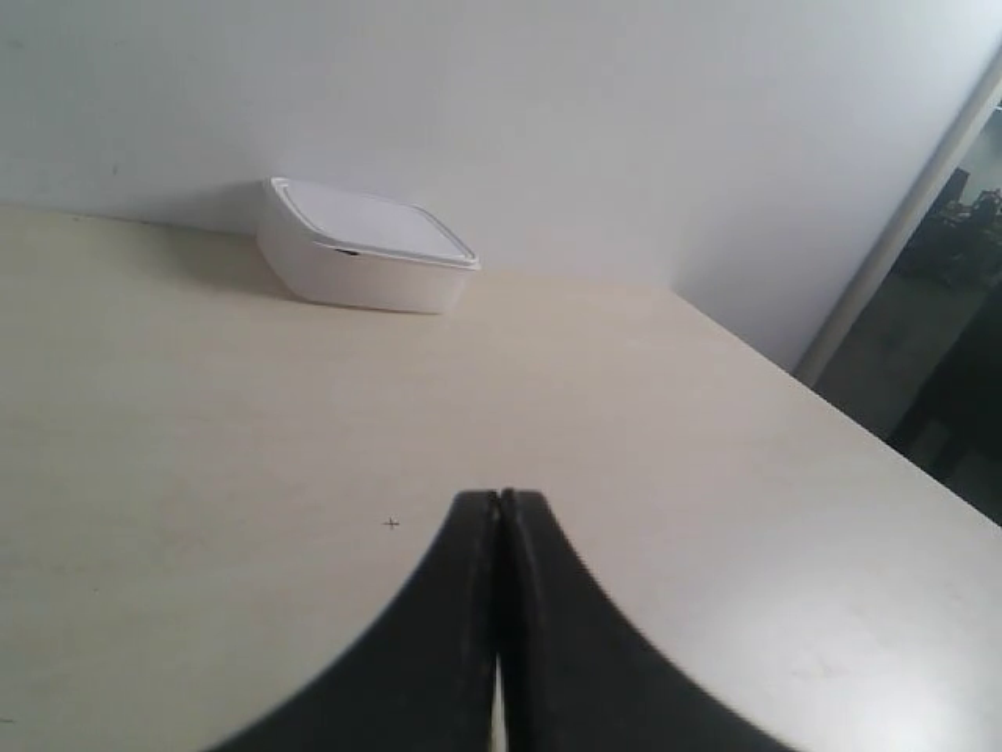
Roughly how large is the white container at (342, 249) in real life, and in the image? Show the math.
True size ≈ 19.6 cm
Opposite edges: (258, 230), (469, 276)
Size in the image = √((469 − 258)² + (276 − 230)²) = 216 px
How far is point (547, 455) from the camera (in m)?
0.588
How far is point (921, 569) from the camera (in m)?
0.665
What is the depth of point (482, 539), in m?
0.097
